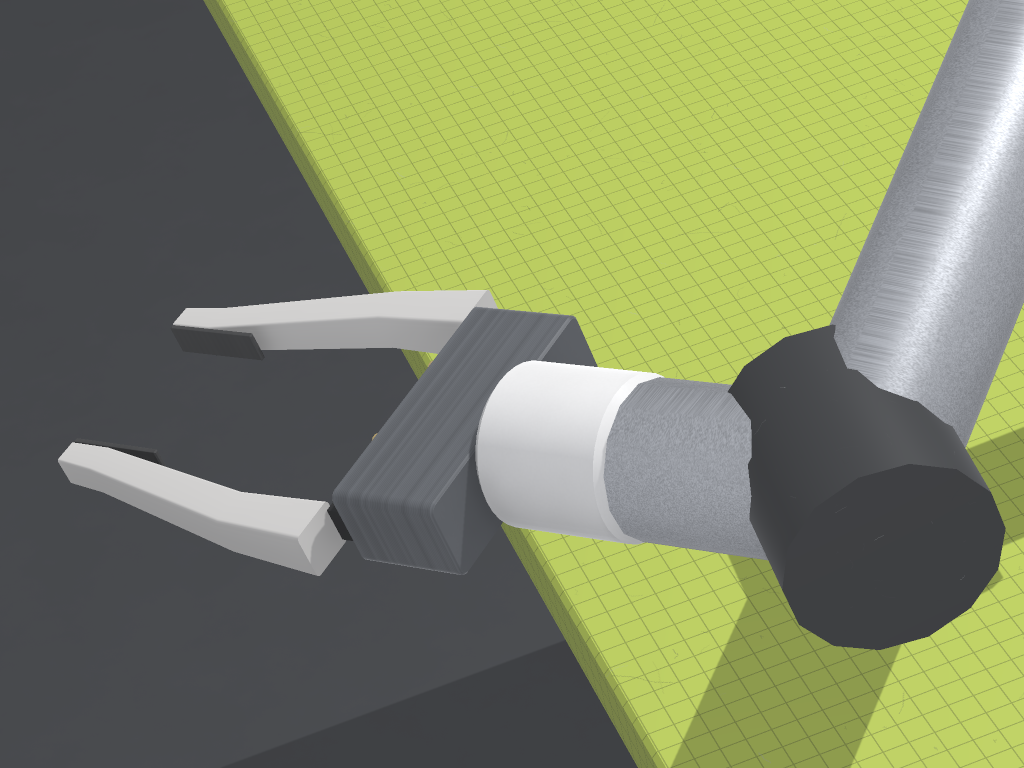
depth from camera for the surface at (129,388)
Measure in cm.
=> 232
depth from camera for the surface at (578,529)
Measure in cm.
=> 86
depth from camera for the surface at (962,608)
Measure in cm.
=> 81
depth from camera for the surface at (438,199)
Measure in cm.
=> 126
